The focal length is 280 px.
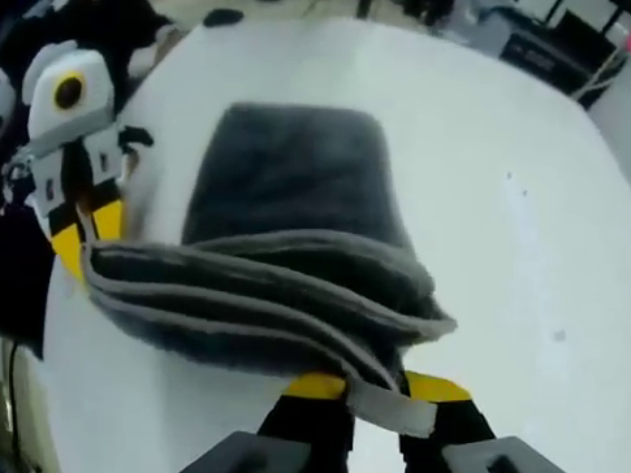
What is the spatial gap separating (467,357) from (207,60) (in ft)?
1.83

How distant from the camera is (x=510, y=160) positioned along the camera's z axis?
0.32m

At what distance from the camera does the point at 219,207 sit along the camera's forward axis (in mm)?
246

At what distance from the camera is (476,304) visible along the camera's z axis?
0.22m

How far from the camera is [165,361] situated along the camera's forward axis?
0.19m

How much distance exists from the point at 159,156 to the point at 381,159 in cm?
26.0

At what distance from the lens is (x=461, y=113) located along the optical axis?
356 mm

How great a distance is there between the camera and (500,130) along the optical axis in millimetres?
353

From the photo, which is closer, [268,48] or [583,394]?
[583,394]

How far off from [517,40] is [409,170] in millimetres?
2079

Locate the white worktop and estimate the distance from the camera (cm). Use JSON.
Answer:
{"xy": [522, 182], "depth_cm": 30.3}

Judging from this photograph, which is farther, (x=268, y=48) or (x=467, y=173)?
(x=268, y=48)

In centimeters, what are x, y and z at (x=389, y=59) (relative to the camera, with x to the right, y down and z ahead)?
(11.7, -32.5, 41.3)

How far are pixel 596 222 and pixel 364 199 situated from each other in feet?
1.43

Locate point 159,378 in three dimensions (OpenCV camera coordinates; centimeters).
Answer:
(-13.8, 11.4, 18.3)

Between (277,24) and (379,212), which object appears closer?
(379,212)

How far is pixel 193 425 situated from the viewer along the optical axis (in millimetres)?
168

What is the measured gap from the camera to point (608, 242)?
27.4cm
